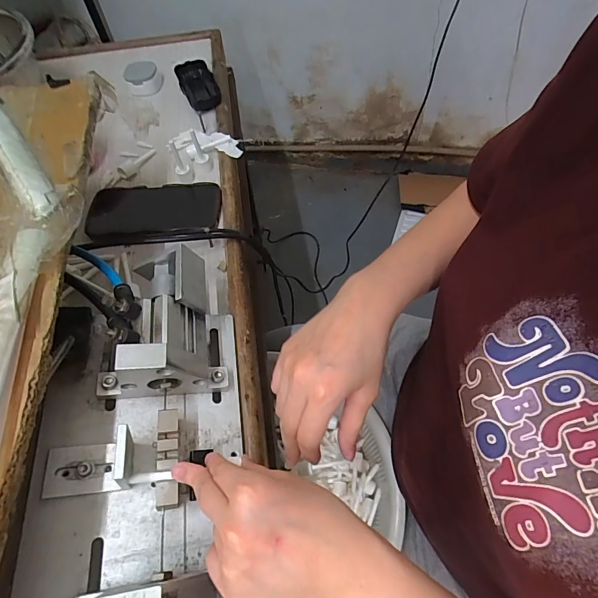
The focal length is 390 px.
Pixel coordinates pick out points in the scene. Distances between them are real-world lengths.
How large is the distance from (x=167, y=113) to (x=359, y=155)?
107.4 cm

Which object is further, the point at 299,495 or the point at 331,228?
the point at 331,228

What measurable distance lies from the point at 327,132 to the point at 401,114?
0.288 m

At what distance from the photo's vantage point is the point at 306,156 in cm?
164.0

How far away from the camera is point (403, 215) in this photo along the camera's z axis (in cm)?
143.2

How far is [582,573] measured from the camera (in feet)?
0.563

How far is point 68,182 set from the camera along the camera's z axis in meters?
0.337

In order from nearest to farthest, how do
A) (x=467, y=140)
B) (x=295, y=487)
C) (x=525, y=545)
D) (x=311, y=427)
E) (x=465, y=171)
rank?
(x=525, y=545)
(x=295, y=487)
(x=311, y=427)
(x=467, y=140)
(x=465, y=171)

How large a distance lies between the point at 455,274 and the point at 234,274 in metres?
0.251

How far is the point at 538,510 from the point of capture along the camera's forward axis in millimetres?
197

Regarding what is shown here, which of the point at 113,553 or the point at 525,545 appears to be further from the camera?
the point at 113,553

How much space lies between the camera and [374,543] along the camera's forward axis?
0.228 meters

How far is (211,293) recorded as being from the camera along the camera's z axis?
1.473 feet

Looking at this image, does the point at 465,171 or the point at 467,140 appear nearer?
the point at 467,140

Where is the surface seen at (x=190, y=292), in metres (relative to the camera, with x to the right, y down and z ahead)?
(-0.098, -0.005, 0.350)

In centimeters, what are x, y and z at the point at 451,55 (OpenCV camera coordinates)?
(43.1, -68.6, 109.7)

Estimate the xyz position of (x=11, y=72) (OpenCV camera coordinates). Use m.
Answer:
(-0.425, -0.335, 0.575)

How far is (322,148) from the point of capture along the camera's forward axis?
1.584 meters

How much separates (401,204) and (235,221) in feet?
3.503

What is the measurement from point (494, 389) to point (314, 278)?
1110 mm

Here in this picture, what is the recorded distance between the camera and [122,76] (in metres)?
0.644

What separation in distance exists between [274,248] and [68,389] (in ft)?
3.446

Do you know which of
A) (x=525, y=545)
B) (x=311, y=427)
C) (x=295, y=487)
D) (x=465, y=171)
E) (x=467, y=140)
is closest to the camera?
(x=525, y=545)
